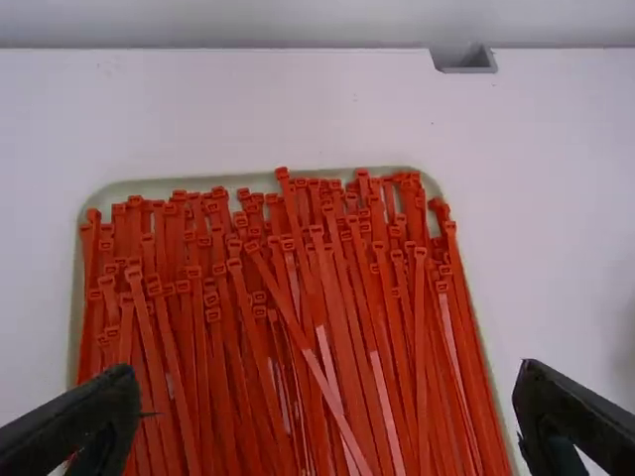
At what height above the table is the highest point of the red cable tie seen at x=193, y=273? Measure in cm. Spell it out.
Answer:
two centimetres
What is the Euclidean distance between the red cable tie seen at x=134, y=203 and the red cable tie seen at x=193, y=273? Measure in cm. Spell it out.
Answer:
seven centimetres
